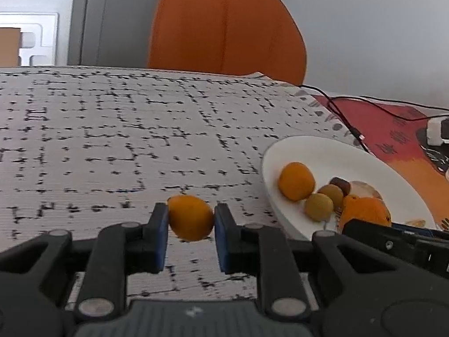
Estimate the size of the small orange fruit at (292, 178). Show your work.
Actual span ≈ 3.7 cm
Edge pixels: (284, 166), (306, 197)
Span in pixels = √((306 - 284)² + (197 - 166)²) = 38 px
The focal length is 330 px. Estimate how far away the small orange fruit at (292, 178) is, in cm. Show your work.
Depth = focal length · actual span / span in pixels = 330 · 3.7 / 38 = 32.1 cm
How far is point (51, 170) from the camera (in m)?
0.27
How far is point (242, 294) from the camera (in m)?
0.21
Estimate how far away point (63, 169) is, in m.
0.28
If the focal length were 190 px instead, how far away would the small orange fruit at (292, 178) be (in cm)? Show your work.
Depth = focal length · actual span / span in pixels = 190 · 3.7 / 38 = 18.5 cm
